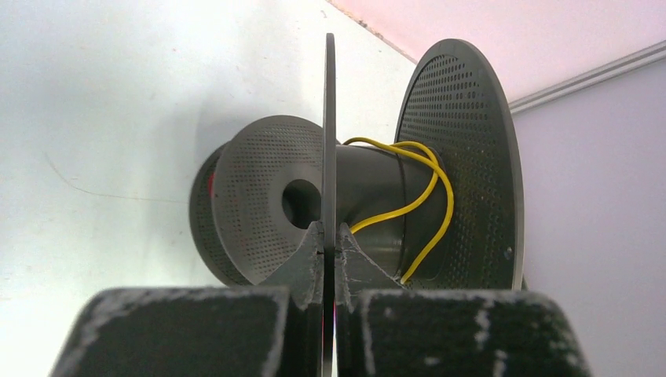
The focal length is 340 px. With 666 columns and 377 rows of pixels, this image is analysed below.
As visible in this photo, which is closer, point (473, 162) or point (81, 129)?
point (473, 162)

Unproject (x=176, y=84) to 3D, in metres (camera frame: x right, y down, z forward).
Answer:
(-0.174, -0.114, 0.367)

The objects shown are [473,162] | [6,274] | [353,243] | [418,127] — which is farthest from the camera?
[6,274]

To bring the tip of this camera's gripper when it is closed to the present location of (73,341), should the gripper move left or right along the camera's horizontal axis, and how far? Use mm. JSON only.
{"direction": "left", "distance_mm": 23}

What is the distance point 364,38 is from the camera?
62.3 centimetres

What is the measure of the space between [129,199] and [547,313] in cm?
35.1

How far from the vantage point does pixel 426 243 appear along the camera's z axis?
0.551ft

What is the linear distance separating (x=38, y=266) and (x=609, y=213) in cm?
95.3

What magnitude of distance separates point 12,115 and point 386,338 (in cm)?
36.5

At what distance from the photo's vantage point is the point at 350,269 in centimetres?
9.1

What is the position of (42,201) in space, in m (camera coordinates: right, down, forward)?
(-0.237, 0.010, 0.270)

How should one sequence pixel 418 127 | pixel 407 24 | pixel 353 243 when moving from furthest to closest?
pixel 407 24, pixel 418 127, pixel 353 243

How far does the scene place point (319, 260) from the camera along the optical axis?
9.9 centimetres

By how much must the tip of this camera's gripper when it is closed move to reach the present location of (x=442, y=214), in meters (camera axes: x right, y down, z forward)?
(0.053, -0.006, 0.014)

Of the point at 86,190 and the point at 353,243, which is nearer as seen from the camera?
the point at 353,243

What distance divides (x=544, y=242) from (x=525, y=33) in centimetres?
48.3

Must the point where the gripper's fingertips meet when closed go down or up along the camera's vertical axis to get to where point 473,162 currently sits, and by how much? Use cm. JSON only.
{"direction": "up", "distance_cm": 3.0}

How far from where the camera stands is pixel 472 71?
0.145m

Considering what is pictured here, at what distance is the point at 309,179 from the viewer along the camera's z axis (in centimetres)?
37.3

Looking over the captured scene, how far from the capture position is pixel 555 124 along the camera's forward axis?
84.9cm

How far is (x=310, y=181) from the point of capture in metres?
0.374

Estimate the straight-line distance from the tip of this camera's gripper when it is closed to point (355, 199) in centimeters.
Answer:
2.3

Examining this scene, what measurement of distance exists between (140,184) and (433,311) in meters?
0.348

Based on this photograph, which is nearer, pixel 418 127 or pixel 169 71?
pixel 418 127

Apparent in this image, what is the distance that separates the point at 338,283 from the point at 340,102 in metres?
0.483

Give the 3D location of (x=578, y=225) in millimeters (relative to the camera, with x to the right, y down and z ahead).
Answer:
(559, 83, 769)

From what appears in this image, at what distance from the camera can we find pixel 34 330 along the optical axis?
251 millimetres
